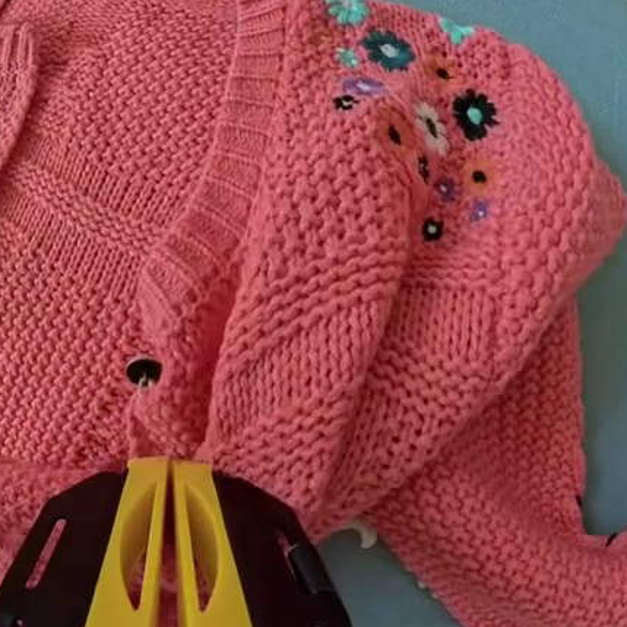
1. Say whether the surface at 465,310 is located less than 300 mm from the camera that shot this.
yes
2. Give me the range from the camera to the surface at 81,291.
It's roughly 169 mm from the lens.
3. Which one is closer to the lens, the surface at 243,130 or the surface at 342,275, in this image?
the surface at 342,275
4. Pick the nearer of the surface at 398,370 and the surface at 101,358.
Looks like the surface at 398,370.
